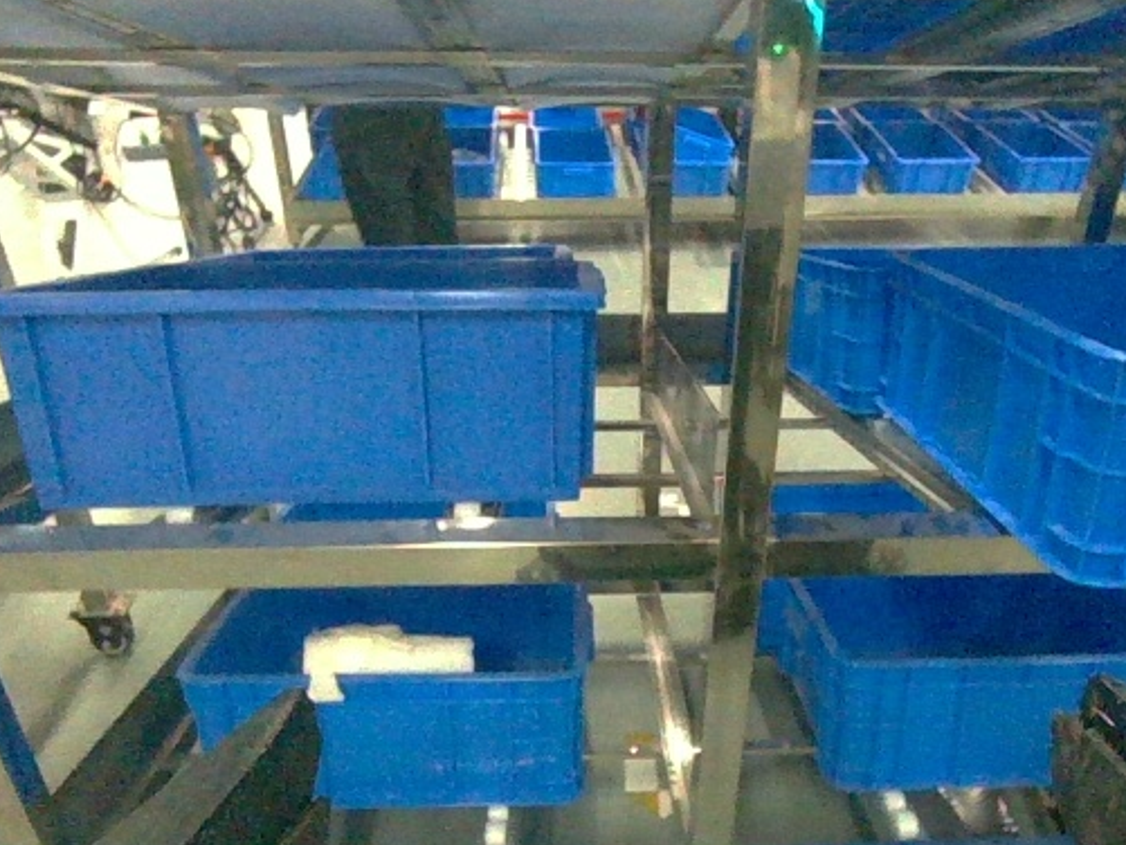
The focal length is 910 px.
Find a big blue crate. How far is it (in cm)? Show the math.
Location: (275, 376)
Edge pixels: (9, 383), (593, 372)
Span in the image = √((593 - 9)² + (383 - 372)²) = 584 px
Real span ≈ 44.8 cm
Distance = focal length × real span / span in the image = 910 × 44.8 / 584 = 69.8 cm
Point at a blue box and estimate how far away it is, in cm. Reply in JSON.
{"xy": [1120, 394], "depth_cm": 55.9}
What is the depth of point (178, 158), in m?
1.21
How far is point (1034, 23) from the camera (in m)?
0.66
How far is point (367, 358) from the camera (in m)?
0.69
